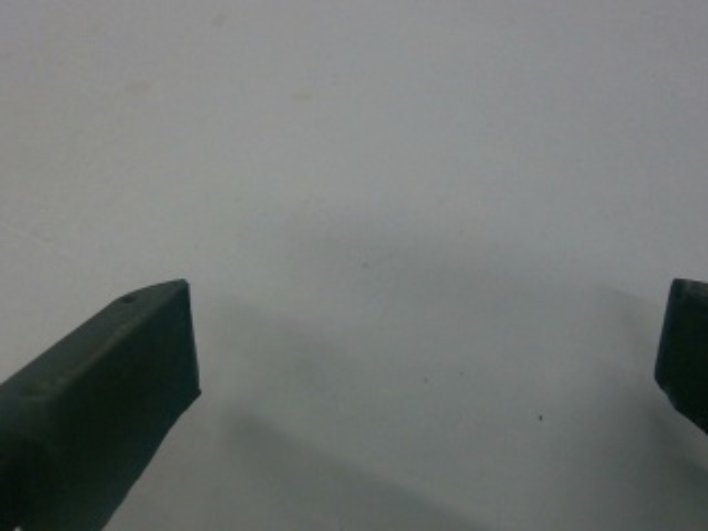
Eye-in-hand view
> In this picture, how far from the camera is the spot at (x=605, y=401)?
Looks like 100 millimeters.
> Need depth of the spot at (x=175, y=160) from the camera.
I'd estimate 149 millimeters.
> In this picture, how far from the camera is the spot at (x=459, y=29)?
Depth: 169 millimeters.
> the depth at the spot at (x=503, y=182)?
131 millimeters or so.
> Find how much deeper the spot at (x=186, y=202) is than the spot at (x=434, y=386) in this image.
34 millimeters, approximately.
